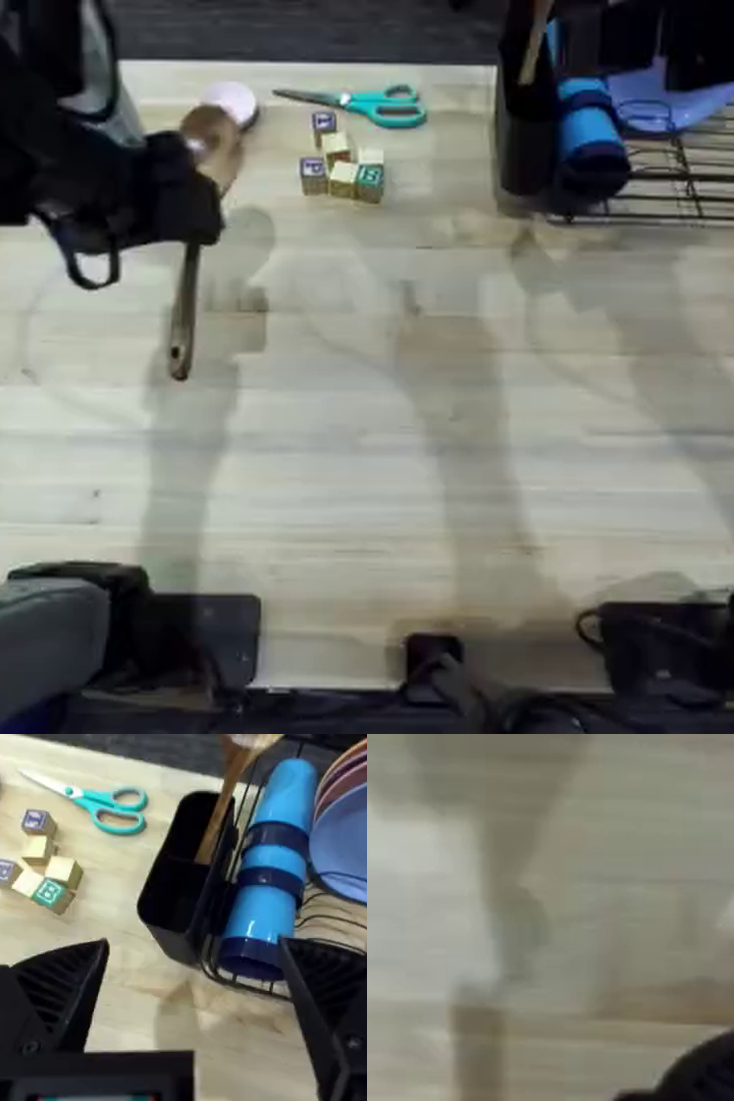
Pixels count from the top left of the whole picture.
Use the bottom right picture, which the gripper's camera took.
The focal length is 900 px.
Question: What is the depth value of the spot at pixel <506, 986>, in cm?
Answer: 30.2 cm

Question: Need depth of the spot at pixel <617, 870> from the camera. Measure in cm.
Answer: 30.5 cm

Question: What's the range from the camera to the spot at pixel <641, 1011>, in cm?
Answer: 31.0 cm

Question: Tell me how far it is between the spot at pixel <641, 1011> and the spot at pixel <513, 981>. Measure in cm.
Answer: 4.6 cm

